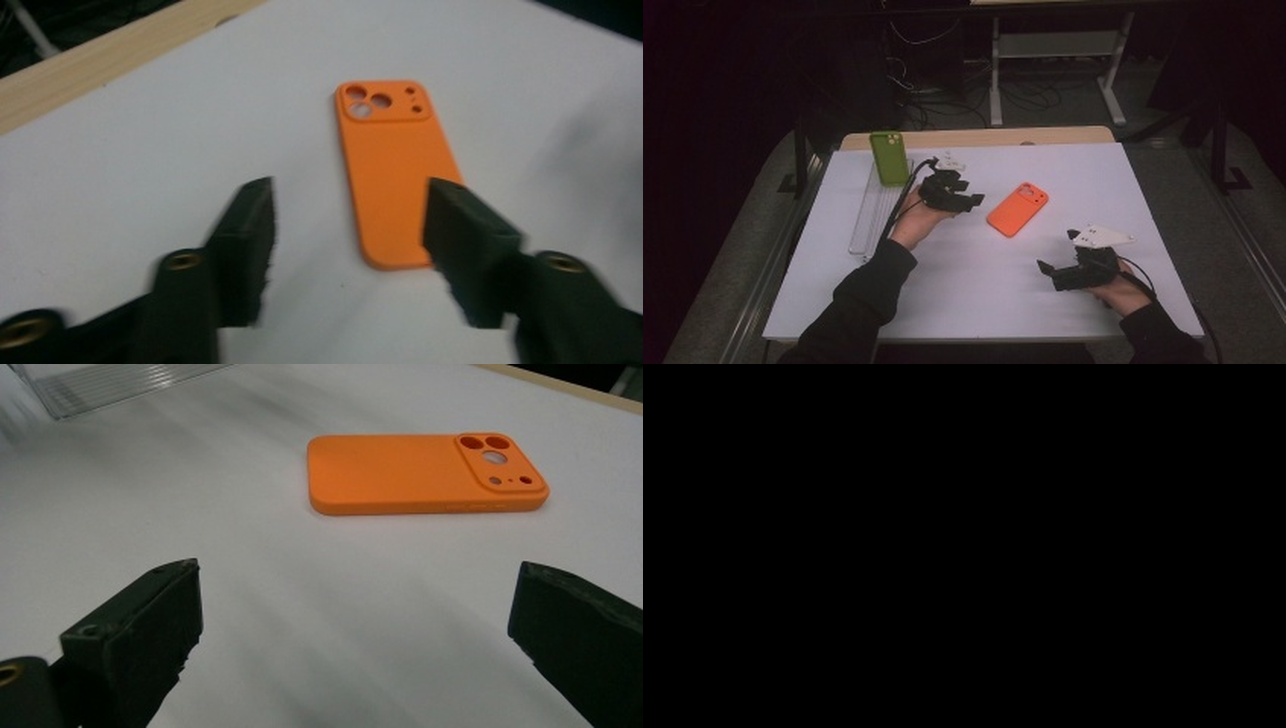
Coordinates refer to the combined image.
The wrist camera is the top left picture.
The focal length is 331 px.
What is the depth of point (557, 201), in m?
0.22
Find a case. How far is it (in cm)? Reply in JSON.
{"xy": [395, 165], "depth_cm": 22.0}
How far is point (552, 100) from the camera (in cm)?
27.7
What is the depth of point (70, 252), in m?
0.19
